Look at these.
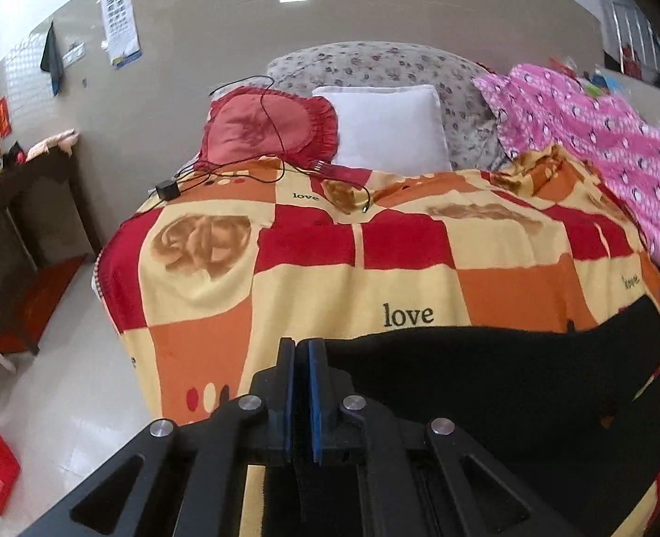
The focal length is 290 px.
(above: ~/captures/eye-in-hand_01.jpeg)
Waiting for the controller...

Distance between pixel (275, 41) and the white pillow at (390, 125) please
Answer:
Somewhere around 68.6 centimetres.
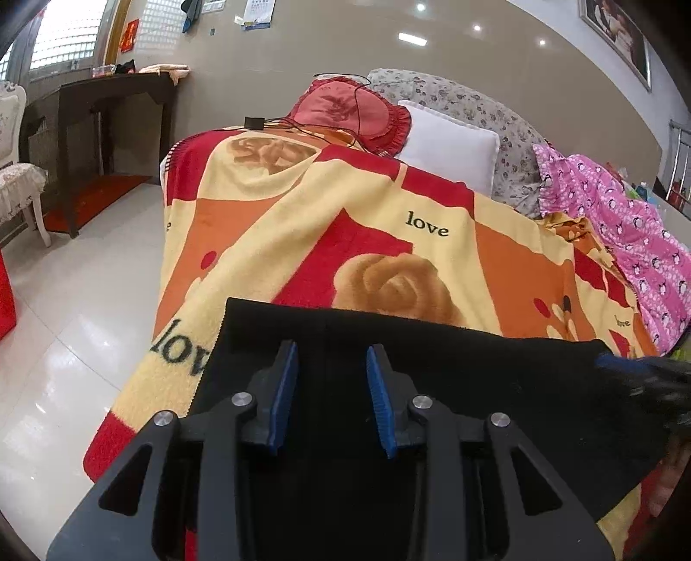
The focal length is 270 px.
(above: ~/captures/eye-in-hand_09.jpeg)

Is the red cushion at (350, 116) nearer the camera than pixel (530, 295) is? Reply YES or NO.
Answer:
NO
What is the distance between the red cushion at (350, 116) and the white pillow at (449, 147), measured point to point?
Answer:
approx 34.2 centimetres
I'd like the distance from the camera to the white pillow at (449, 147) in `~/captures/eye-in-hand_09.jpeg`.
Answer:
I'd say 73.1 centimetres.
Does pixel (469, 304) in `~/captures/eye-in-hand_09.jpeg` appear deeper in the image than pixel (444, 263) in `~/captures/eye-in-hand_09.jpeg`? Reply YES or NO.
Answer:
NO
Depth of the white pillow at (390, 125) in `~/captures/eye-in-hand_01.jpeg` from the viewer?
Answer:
Close to 73.6 centimetres.
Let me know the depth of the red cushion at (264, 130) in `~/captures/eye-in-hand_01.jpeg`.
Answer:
73.5 centimetres or so.
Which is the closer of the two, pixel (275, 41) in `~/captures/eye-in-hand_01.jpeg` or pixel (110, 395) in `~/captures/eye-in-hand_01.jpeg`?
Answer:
Looks like pixel (110, 395) in `~/captures/eye-in-hand_01.jpeg`.
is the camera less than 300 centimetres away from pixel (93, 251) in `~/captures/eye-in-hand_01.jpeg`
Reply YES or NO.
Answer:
YES
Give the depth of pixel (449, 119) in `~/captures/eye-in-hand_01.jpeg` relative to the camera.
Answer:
The depth is 85.8 centimetres.
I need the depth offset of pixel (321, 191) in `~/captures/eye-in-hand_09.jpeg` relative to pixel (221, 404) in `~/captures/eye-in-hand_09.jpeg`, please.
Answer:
It's 18.9 centimetres farther away.
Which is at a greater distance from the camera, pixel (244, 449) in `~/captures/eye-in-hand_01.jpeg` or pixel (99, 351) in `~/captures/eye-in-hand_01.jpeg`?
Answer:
My answer is pixel (99, 351) in `~/captures/eye-in-hand_01.jpeg`.
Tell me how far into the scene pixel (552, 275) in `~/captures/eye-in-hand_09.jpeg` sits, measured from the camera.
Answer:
Pixel (552, 275) in `~/captures/eye-in-hand_09.jpeg` sits about 27.5 centimetres away.
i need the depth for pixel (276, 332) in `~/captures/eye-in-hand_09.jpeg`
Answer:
It's 11.7 centimetres away.
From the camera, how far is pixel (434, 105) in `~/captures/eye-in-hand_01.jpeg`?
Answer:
Around 76.2 centimetres.
